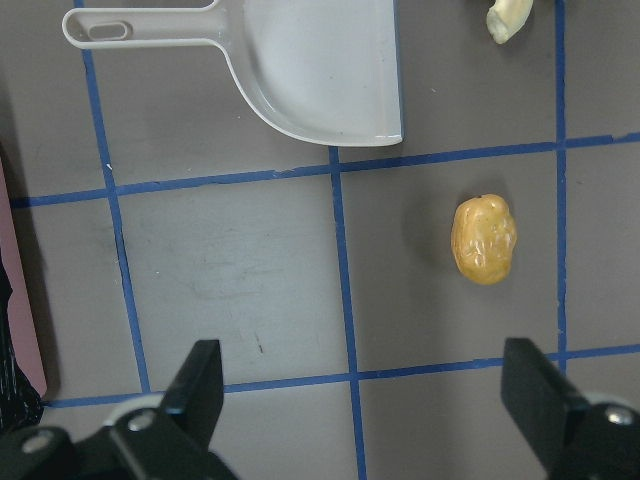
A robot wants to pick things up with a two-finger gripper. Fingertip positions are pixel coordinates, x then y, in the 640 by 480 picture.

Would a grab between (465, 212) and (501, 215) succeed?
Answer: No

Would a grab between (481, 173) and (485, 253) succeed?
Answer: No

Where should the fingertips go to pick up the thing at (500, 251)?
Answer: [[442, 232], [517, 242]]

